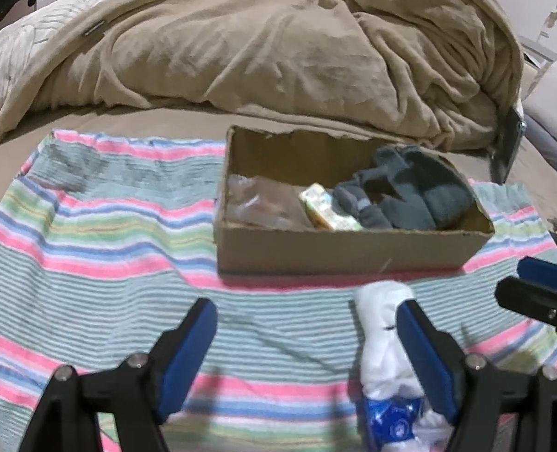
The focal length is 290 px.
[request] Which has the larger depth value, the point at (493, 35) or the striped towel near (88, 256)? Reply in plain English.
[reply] That's the point at (493, 35).
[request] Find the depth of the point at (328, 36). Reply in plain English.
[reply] Estimated at 40 centimetres.
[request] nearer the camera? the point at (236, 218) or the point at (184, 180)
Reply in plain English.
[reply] Should be the point at (236, 218).
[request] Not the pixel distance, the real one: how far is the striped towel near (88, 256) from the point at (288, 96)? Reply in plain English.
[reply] It's about 38 centimetres.
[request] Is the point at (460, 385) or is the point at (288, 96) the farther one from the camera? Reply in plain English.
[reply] The point at (288, 96) is deeper.
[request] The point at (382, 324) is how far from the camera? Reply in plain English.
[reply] Roughly 18 centimetres.
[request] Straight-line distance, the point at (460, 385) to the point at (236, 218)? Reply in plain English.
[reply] That's roughly 17 centimetres.
